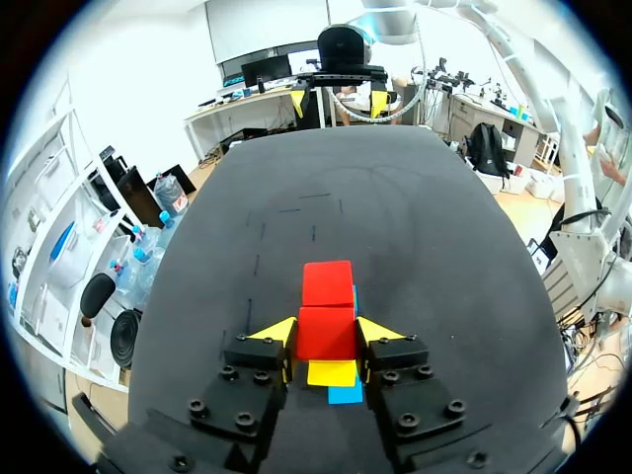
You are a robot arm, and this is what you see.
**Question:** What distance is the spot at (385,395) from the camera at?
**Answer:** Around 5.2 centimetres.

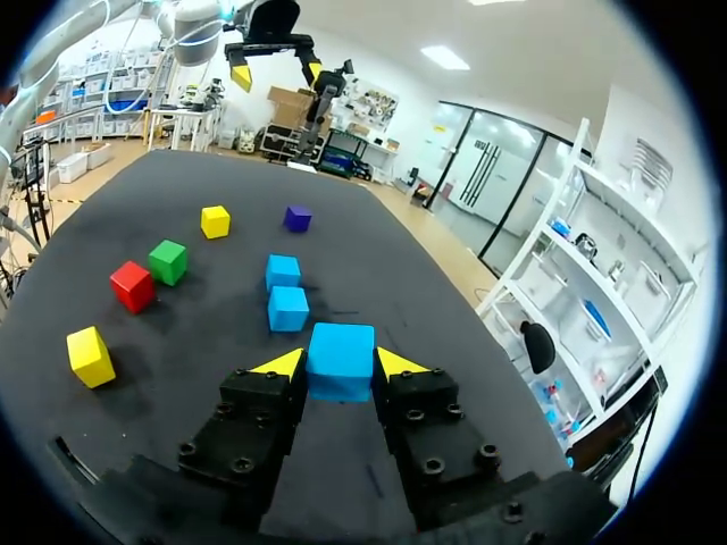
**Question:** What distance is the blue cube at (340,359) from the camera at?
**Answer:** Around 9.9 centimetres.

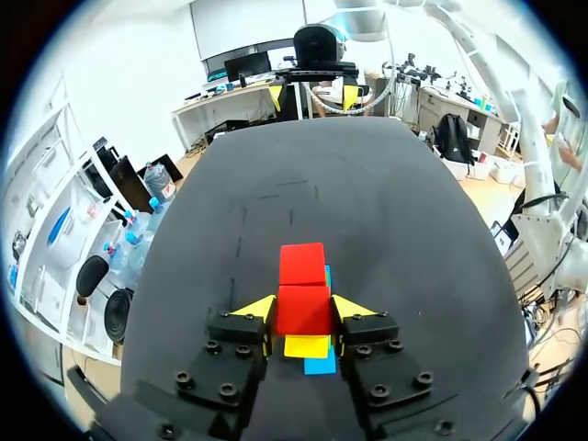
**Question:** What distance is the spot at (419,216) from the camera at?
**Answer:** Around 29.1 centimetres.

